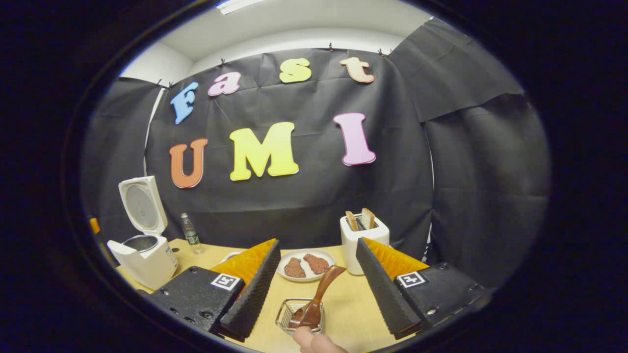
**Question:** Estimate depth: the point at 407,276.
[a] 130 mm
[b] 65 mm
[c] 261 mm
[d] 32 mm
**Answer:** [b]

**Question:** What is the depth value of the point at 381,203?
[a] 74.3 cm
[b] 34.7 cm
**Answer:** [a]

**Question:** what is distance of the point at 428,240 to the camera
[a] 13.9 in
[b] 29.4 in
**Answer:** [b]

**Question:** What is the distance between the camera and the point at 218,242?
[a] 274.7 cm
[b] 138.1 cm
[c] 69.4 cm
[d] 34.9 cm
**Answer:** [c]

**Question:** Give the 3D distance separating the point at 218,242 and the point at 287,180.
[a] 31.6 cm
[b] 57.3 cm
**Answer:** [b]

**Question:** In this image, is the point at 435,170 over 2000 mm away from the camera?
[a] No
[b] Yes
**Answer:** [a]

